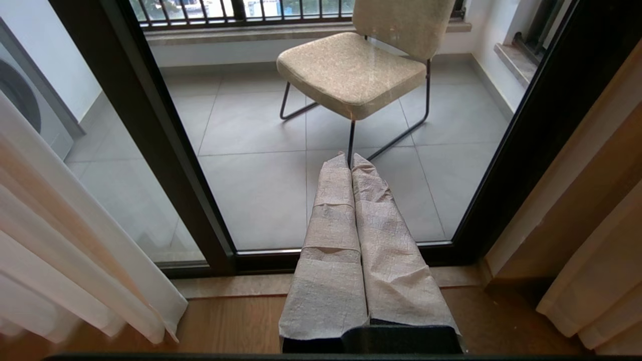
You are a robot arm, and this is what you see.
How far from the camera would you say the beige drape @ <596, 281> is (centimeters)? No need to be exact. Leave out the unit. 78
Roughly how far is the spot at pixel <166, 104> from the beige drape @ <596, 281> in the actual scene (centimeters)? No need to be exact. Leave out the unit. 105
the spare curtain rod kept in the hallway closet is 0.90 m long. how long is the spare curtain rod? 0.90 m
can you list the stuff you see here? chair, curtains, door frame, railing, tiled floor, wood floor
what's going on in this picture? a gripper with cloth-wrapped fingers points through a dark-framed doorway at a padded chair on a tiled balcony.
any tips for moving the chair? hold it firmly by the backrest or metal frame and lift it rather than dragging it over the tiles.
